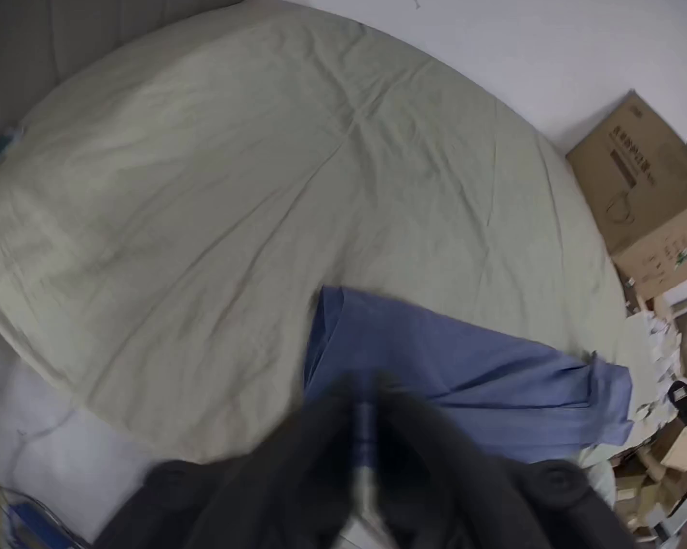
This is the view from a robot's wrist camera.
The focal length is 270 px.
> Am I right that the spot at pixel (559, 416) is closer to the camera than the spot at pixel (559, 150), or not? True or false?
True.
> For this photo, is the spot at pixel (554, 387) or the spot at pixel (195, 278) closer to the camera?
The spot at pixel (195, 278).
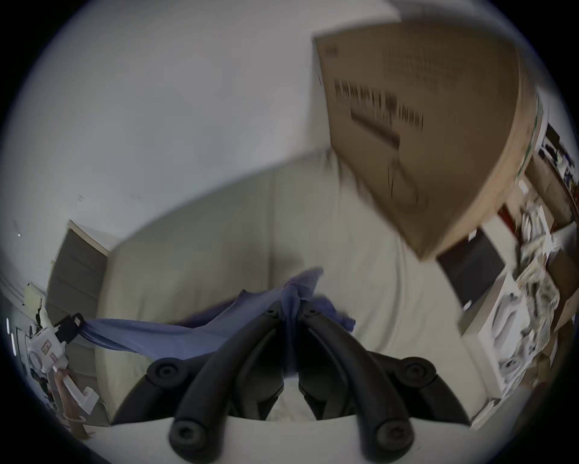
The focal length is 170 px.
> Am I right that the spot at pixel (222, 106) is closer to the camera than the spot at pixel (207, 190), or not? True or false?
True.
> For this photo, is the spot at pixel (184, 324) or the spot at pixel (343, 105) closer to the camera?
The spot at pixel (184, 324).
